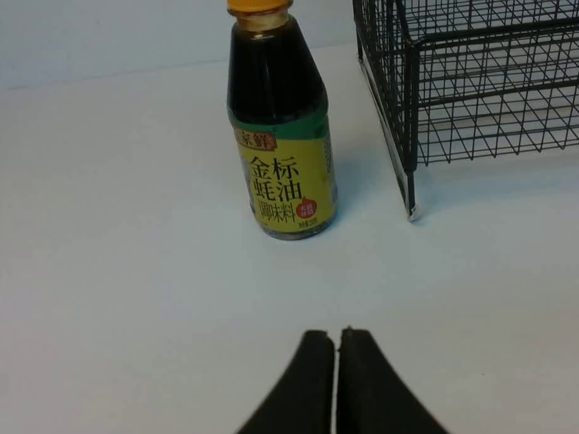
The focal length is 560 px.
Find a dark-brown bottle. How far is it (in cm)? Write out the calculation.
Pixel: (280, 143)
Endpoints: (231, 123), (327, 113)
Size in the image = √((327 - 231)² + (123 - 113)²) = 97 px
Real size ≈ 5.4 cm
Depth = focal length × real size / size in the image = 560 × 5.4 / 97 = 31.2 cm
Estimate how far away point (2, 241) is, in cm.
37.9
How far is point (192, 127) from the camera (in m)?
0.471
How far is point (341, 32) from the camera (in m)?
0.553
